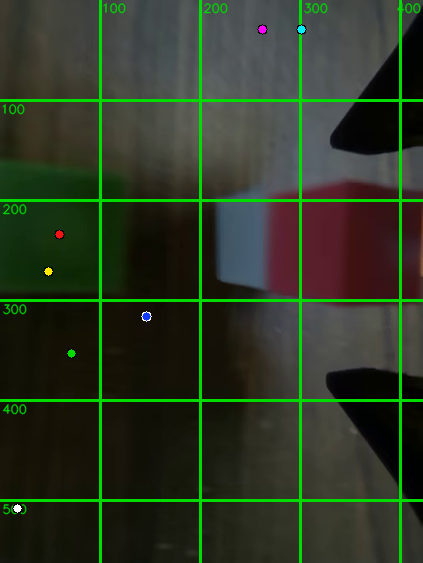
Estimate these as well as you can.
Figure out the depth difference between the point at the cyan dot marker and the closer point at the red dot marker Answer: 4.9cm
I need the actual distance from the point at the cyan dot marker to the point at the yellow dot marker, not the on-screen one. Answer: 11.8cm
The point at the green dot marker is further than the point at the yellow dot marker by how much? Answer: 2.7cm
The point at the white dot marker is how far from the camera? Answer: 10.3cm
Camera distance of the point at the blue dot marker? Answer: 11.3cm
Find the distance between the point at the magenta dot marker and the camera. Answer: 12.2cm
